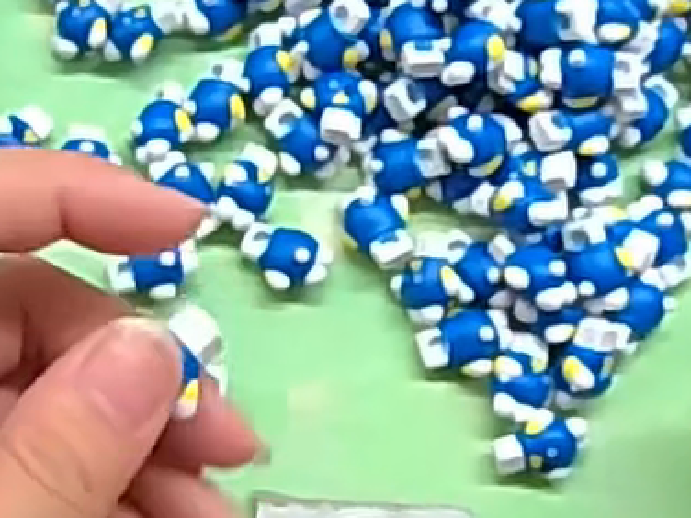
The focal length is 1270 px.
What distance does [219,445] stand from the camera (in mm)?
209

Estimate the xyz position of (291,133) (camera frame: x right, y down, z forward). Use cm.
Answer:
(-1.4, -3.1, 31.8)

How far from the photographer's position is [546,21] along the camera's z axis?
0.32 metres

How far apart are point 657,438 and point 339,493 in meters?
0.08

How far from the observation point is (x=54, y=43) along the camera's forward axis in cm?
32.3

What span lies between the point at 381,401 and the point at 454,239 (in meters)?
0.04

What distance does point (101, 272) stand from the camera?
0.30m

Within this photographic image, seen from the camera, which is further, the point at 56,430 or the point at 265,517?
the point at 265,517

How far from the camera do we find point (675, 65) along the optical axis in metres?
0.35

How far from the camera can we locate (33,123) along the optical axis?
310 millimetres

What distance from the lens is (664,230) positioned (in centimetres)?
32.6

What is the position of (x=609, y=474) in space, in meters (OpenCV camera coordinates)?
(0.061, 0.051, 0.318)

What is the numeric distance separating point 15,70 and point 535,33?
12.9 centimetres

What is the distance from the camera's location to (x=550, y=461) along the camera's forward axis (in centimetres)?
30.9

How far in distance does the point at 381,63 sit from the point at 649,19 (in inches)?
2.62

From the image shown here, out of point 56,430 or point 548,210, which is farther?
point 548,210

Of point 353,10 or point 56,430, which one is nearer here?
point 56,430

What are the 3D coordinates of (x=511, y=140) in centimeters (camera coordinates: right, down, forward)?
(3.9, -2.9, 32.3)

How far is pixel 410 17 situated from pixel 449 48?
0.01m

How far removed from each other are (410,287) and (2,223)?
0.497 feet

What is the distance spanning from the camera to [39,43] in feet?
1.06
